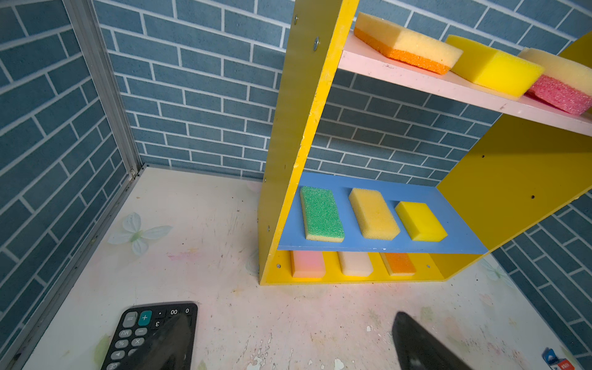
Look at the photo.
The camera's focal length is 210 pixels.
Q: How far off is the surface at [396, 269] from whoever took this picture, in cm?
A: 52.1 cm
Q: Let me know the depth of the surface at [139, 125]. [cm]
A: 55.5 cm
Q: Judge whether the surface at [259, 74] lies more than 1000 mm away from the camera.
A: no
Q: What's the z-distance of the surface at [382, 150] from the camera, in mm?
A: 653 mm
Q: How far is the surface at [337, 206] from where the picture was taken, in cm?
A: 44.9 cm
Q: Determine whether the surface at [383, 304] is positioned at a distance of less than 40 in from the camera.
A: yes
